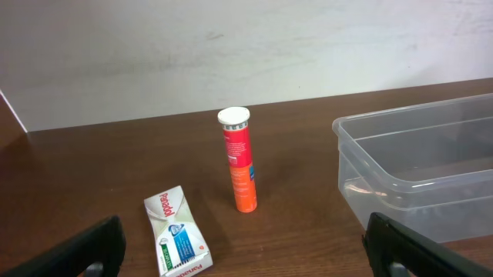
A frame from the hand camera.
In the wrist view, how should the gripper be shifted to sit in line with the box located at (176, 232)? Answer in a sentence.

Move 7.5 cm left and 13.5 cm down.

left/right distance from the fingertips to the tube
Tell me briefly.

Approximately 0.7 cm left.

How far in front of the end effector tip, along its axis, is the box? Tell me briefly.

Close to 12.4 cm.

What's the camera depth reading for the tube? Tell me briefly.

Close to 28.5 cm.

